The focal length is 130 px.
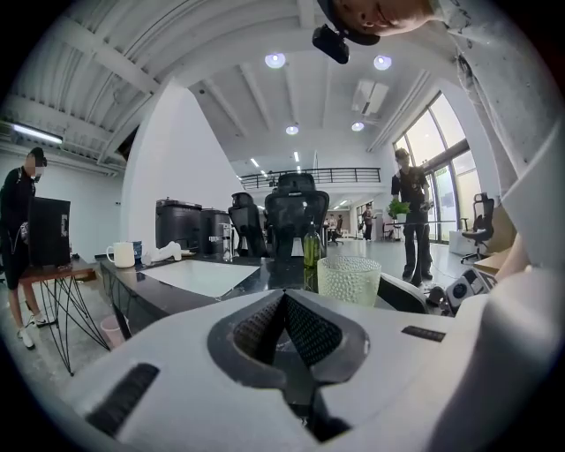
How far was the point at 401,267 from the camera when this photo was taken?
1.803 metres

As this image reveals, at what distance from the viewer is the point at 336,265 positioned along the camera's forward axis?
0.213 m

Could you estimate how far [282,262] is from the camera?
558mm
